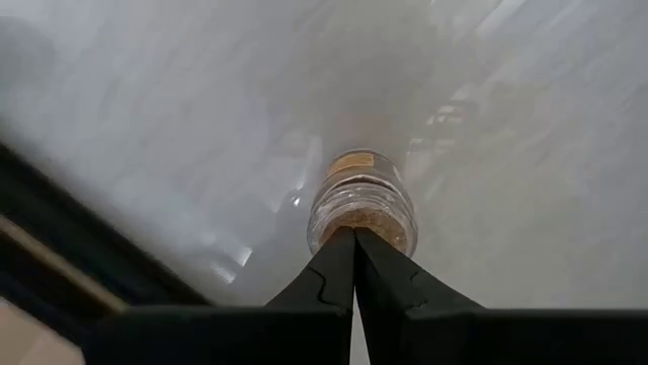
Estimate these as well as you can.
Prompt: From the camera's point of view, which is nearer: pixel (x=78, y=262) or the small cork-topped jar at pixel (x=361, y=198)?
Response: It's the small cork-topped jar at pixel (x=361, y=198).

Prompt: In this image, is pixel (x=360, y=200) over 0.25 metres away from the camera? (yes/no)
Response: no

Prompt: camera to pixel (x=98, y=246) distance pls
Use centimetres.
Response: Its depth is about 17.9 centimetres.

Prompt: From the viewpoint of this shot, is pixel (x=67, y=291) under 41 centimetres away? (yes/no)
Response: yes

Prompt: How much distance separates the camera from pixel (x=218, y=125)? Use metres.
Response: Its depth is about 0.161 metres.

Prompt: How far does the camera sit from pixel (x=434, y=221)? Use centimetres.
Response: That's 16.6 centimetres.

